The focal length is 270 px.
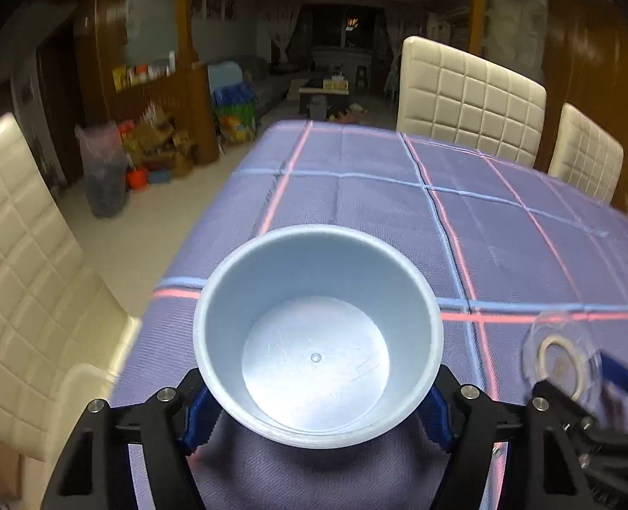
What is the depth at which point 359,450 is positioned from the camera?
9.8 cm

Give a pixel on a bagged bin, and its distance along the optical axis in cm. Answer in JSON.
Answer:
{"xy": [104, 172], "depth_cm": 138.7}

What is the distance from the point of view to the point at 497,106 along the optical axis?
0.42 m

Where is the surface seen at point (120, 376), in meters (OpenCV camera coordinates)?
(-0.120, 0.072, 0.118)

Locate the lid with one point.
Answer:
(562, 362)

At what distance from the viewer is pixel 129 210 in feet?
5.20

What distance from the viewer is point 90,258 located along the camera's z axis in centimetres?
124.4

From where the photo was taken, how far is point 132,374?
0.12 m

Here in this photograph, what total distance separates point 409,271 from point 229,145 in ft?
8.23

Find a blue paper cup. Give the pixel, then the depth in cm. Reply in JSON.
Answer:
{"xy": [318, 336], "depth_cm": 11.3}

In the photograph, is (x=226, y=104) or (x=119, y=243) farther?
(x=226, y=104)

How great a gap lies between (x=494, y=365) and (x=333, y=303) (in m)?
0.11

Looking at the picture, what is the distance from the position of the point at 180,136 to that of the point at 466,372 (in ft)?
7.27

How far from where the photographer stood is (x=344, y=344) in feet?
0.36

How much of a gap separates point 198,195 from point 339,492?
1.85 meters

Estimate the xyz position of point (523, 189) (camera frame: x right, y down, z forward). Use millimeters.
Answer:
(322, -108, 306)

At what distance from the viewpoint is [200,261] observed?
0.18m

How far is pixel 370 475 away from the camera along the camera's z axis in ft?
0.29

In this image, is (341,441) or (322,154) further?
(322,154)

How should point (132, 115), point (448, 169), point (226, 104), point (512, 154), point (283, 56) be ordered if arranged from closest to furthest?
point (448, 169) < point (512, 154) < point (132, 115) < point (226, 104) < point (283, 56)
